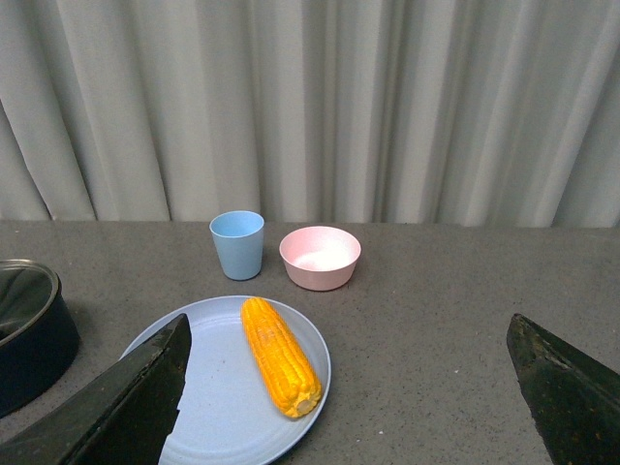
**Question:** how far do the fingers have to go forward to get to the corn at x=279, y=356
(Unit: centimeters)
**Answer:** 19.7

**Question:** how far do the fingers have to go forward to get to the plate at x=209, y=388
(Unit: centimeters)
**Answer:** 19.5

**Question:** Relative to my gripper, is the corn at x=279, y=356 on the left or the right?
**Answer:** left

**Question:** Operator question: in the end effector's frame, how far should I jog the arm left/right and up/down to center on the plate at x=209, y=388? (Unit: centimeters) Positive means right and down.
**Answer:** -11.5, 27.3

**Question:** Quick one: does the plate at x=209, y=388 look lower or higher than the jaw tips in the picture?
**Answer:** lower

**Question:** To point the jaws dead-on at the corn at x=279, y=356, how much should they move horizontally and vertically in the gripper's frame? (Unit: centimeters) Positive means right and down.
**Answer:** -4.0, 22.6

